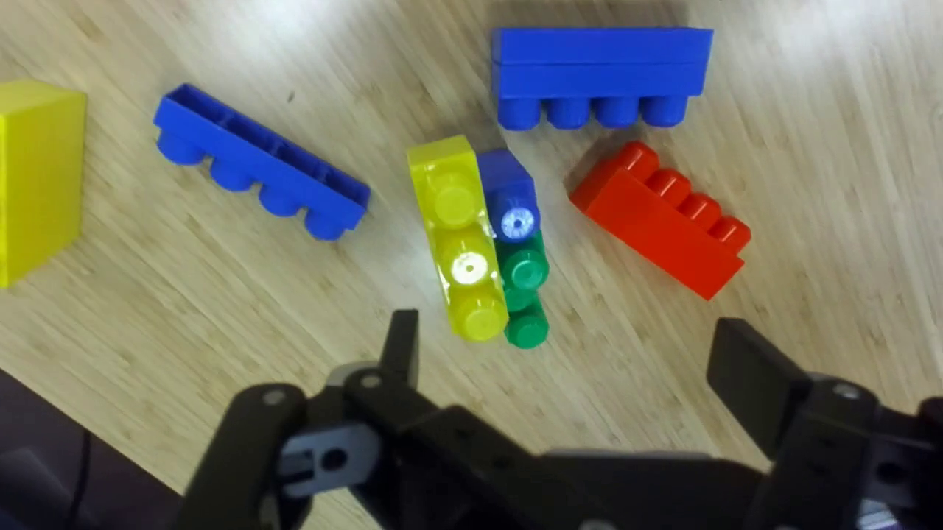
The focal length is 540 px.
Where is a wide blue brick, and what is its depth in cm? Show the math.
Location: (600, 64)
Opposite edges: (492, 79), (704, 79)
Size in pixels = 704 - 492 = 212 px
True size ≈ 12.8 cm
Depth = focal length × true size / size in pixels = 540 × 12.8 / 212 = 32.6 cm
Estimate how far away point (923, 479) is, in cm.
11.2
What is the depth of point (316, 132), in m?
0.338
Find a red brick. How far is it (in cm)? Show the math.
Location: (663, 227)
Opposite edges: (638, 252), (691, 187)
Size in pixels = √((691 - 638)² + (252 - 187)²) = 84 px
True size ≈ 5.4 cm
Depth = focal length × true size / size in pixels = 540 × 5.4 / 84 = 34.7 cm
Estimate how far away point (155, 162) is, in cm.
33.4
